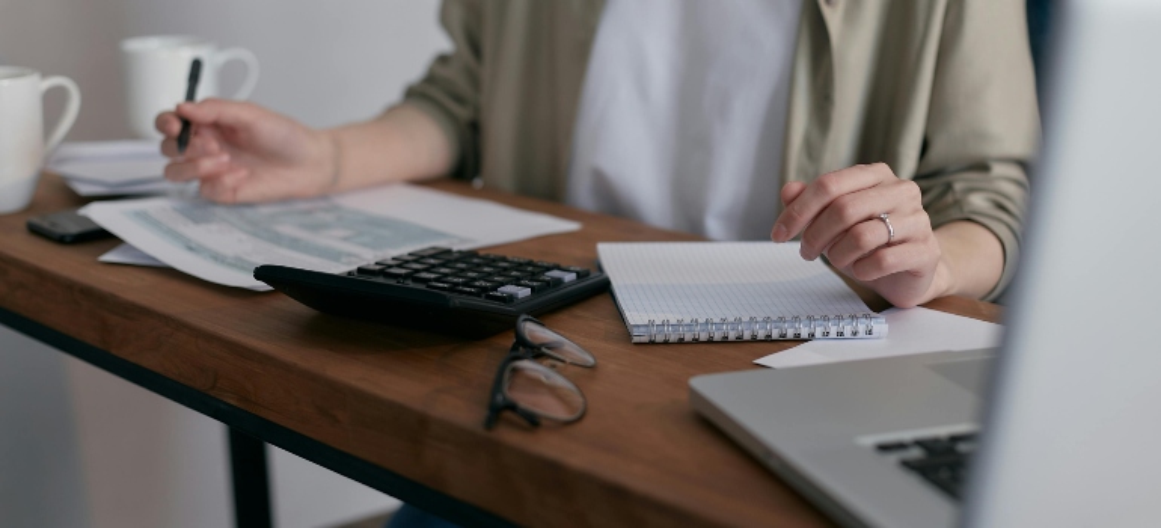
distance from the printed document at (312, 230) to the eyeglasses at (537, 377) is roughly 33.6 cm
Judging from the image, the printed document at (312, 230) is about 33.9 cm long.
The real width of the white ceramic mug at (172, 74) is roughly 10.8 cm.
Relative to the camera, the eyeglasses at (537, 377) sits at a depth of 82.1 cm.
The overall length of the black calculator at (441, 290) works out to 19.5 cm.
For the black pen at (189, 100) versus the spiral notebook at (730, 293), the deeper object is the black pen.
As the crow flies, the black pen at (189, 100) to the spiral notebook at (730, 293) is 48.4 cm.
